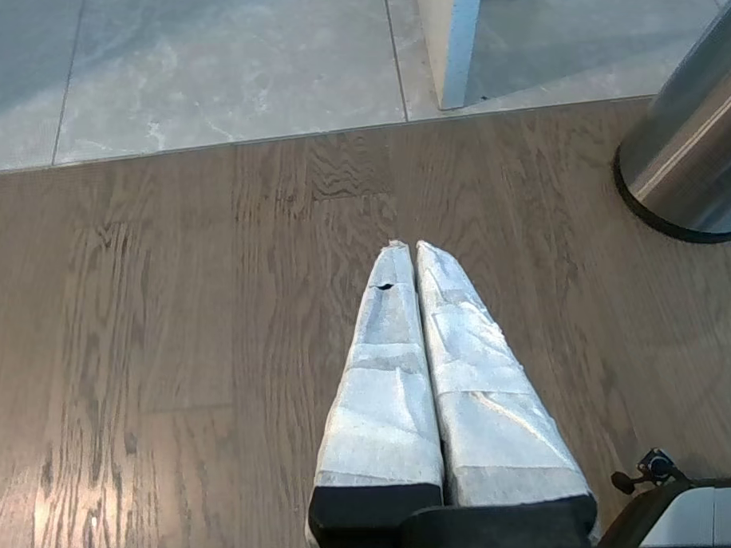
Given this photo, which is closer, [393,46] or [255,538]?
[255,538]

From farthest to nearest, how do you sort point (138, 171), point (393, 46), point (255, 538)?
point (393, 46) > point (138, 171) > point (255, 538)

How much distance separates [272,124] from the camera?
0.901 meters

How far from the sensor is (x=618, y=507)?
0.613 metres

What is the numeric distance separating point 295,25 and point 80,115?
0.430 m

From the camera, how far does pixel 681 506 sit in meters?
0.393

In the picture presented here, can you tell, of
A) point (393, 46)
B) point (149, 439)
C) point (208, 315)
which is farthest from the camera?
point (393, 46)

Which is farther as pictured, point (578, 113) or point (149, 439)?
point (578, 113)

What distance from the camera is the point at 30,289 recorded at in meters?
0.782

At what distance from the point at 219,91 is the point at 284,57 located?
137 mm

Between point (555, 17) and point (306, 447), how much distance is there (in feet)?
2.927

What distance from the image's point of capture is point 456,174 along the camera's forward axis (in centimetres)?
83.9

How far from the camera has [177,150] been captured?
0.885 metres

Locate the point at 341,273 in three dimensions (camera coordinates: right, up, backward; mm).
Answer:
(-37, 0, -772)

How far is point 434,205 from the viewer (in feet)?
2.673

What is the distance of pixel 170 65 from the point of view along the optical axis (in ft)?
3.205

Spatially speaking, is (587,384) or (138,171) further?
(138,171)

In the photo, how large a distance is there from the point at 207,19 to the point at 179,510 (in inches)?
35.05

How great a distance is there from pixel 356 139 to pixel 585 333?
473 mm

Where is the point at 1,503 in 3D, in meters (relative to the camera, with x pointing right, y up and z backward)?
(-0.465, -0.294, -0.649)

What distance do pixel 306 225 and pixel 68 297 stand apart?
37.1cm

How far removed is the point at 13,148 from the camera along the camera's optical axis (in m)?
0.904

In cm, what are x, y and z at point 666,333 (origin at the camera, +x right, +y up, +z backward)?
(41.4, -8.3, -70.9)
